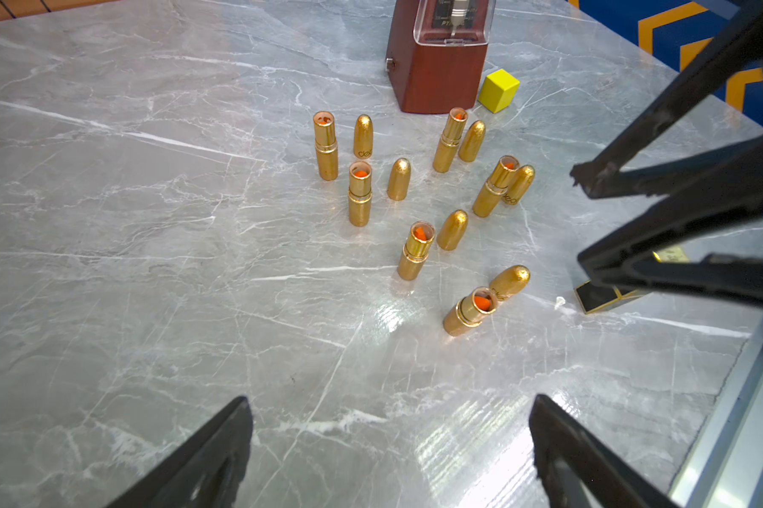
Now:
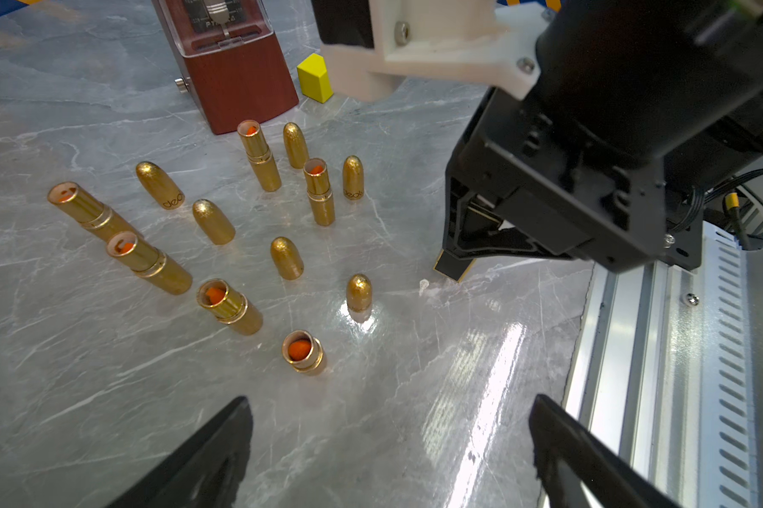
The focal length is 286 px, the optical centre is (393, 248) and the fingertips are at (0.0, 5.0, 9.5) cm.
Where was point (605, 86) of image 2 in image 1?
out of view
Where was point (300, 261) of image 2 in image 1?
[460, 238]
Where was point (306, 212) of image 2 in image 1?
[465, 199]
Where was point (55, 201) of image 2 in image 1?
[316, 122]
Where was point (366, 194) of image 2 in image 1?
[520, 203]
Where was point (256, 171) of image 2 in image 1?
[438, 151]
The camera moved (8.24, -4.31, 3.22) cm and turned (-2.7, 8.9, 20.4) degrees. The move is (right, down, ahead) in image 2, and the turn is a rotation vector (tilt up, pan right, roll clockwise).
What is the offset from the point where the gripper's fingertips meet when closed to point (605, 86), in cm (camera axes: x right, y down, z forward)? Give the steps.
Same point in image 1: out of view, so can't triangulate
Depth ≈ 7.9 cm
Right of the camera ≈ 5.9 cm
Down from the camera ≈ -4.2 cm
From the fingertips = (right, down, depth) − fingertips = (5.9, -4.2, 7.9) − (0.0, 5.0, 9.5) = (5.9, -9.2, -1.6) cm
Between the fingers? no
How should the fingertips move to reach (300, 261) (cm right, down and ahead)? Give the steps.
Same point in image 1: (460, 238)
Lens distortion: small
Corrected for the turn = (460, 238) rotated by (2.7, -8.9, -20.4) degrees = (406, 210)
Shift in x = 406 − 300 = 106 px
Pixels from centre = 406 − 393 = 13 px
Depth = (focal length × move right − pixels from centre × move ahead) ÷ shift = (286 × 8.24 − 13 × 3.22) ÷ 106 = (2356.64 − 41.86) ÷ 106 = 2314.78 ÷ 106 = 21.8 cm
Right of the camera = (x − centre x) × depth ÷ focal length = (300 − 393) × 21.8 ÷ 286 = -7.1 cm
Down from the camera = (y − centre y) × depth ÷ focal length = (261 − 248) × 21.8 ÷ 286 = 1.0 cm
From the fingertips = (right, down, depth) − fingertips = (-7.1, 1.0, 21.8) − (0.0, 5.0, 9.5) = (-7.1, -4.0, 12.3) cm
Between the fingers? no
